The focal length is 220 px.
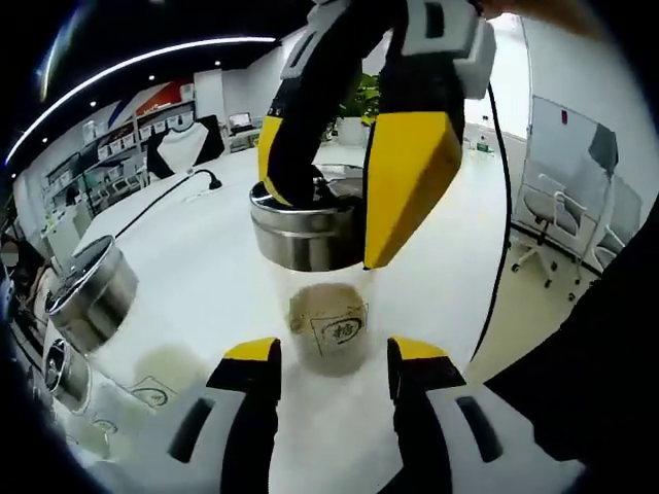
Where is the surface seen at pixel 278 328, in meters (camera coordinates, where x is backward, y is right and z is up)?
(-0.166, -0.048, -0.069)

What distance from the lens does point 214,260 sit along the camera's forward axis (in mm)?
241

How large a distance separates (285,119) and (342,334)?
10.7 cm

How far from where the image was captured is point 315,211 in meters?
0.065

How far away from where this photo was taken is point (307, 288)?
0.080m

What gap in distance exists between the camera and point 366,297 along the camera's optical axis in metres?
0.093

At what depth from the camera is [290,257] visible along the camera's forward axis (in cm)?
7.3

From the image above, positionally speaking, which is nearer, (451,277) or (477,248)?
(451,277)

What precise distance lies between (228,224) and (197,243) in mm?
62

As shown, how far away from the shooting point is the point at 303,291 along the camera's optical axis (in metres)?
0.082

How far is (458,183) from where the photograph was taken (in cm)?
46.4

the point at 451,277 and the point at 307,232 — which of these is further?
the point at 451,277

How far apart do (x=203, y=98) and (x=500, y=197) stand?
533.5 centimetres

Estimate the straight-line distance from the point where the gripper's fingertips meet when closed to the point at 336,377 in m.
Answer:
0.041

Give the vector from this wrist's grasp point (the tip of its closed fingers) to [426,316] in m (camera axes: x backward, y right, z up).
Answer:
(-0.045, 0.080, -0.011)

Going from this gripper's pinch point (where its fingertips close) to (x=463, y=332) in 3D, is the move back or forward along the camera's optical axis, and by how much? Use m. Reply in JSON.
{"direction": "forward", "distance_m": 0.025}

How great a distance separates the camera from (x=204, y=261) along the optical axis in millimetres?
241

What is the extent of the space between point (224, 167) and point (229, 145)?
3797 mm

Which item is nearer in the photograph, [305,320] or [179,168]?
[305,320]

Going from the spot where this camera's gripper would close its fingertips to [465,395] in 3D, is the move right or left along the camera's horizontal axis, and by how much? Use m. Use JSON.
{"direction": "right", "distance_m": 0.047}

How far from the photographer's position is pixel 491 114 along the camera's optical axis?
1.419 m

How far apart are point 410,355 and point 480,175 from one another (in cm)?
69.0

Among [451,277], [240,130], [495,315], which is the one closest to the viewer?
[451,277]

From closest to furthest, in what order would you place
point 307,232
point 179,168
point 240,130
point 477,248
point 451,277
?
point 307,232 < point 451,277 < point 477,248 < point 179,168 < point 240,130

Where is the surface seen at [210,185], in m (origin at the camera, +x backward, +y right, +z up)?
(-0.481, -0.328, 0.155)

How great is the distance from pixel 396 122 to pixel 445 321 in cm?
16.8

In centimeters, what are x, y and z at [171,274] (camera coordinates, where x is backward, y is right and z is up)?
(-21.9, -21.4, -3.7)
